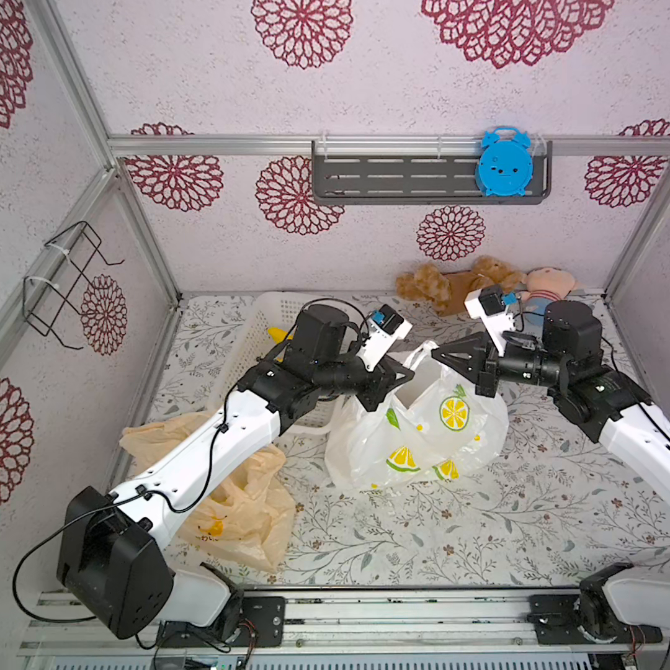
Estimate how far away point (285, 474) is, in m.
0.922
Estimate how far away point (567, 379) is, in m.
0.573
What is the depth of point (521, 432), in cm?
97.9
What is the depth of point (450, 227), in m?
1.141
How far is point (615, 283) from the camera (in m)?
1.237
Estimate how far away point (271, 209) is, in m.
1.085
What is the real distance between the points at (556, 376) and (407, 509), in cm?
42.0
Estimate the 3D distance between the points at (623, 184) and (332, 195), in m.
0.660
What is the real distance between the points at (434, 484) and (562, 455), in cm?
27.6
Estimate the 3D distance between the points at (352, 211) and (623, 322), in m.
0.786
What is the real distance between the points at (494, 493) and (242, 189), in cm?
84.3
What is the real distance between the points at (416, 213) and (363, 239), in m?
0.150
